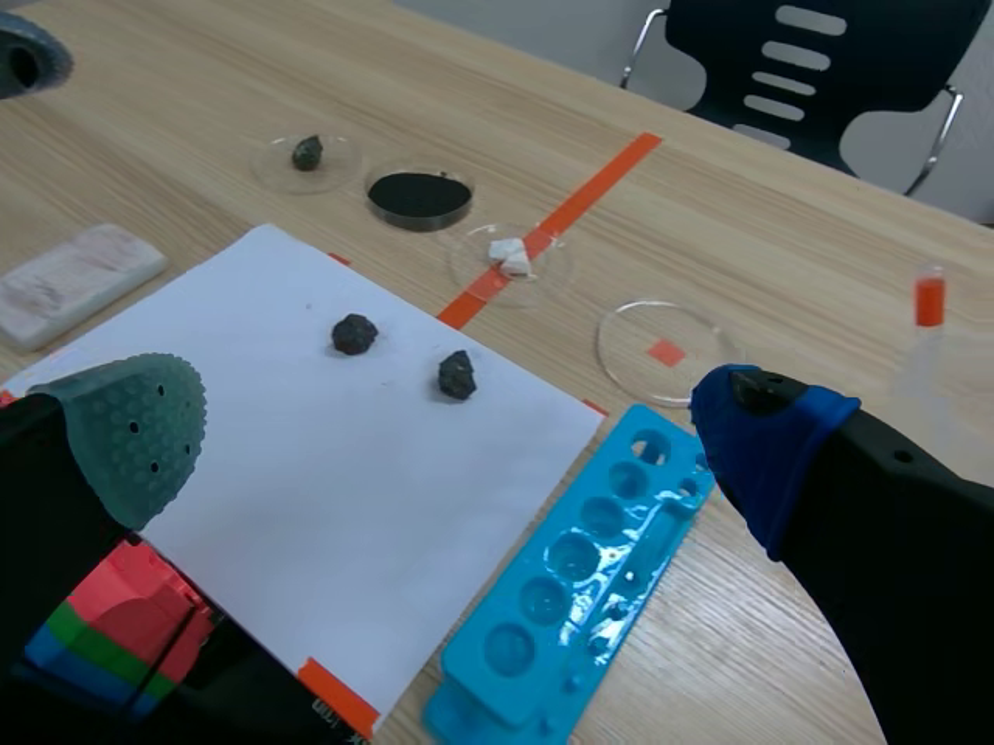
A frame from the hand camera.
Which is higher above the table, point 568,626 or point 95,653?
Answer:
point 568,626
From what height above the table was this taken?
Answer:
308 millimetres
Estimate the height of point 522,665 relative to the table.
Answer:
71 millimetres
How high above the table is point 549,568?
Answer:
73 millimetres
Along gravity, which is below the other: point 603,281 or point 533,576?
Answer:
point 603,281
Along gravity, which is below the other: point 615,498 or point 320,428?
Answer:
point 320,428
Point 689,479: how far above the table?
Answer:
72 millimetres
